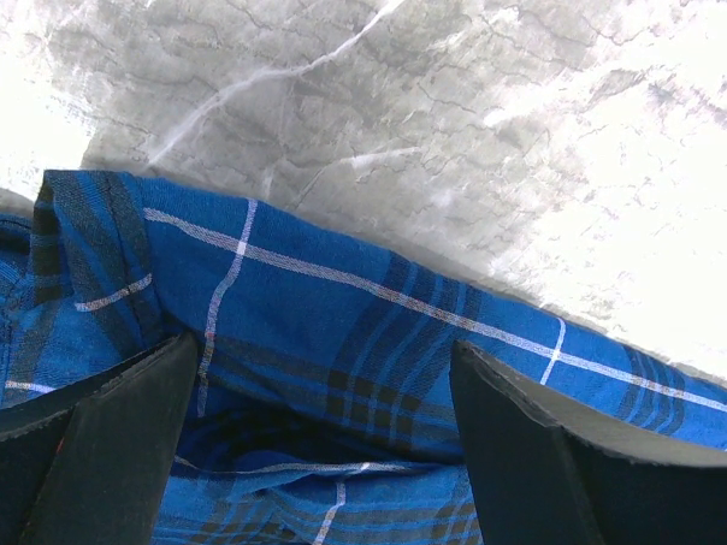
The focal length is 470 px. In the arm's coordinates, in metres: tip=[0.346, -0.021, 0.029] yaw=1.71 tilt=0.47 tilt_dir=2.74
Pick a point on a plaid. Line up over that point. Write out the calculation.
Plaid: pixel (319, 466)
Going straight down, the gripper lands at: (318, 340)
Error right in the image ≈ -0.004 m
Error up in the image ≈ -0.040 m
Image right, in the arm's axes = (cos(yaw), sin(yaw)) = (cos(1.71), sin(1.71)) = (-0.139, 0.990)
Image up, in the arm's axes = (-sin(yaw), cos(yaw)) = (-0.990, -0.139)
Move = error right * image right + error up * image up = -0.004 * (-0.139, 0.990) + (-0.040) * (-0.990, -0.139) = (0.040, 0.002) m
Goal = tip + move = (0.346, -0.021) + (0.040, 0.002) = (0.386, -0.019) m
Length of the move = sqrt(0.040^2 + 0.002^2) = 0.040 m
Lined up before the move (within 0.02 m)? 0.040 >= 0.02, so no
